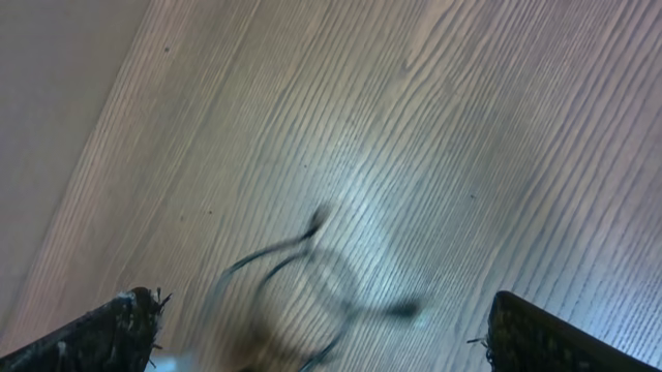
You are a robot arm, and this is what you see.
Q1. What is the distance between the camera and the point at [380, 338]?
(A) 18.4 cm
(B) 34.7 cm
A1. (B) 34.7 cm

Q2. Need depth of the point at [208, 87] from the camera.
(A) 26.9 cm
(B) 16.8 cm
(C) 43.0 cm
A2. (C) 43.0 cm

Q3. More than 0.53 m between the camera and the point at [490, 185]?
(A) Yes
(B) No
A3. (B) No

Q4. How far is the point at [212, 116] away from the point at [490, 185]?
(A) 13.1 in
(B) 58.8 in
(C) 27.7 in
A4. (A) 13.1 in

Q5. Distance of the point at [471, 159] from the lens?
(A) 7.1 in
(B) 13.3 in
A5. (B) 13.3 in

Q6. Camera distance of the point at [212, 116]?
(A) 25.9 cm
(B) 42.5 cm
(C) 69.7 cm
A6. (B) 42.5 cm

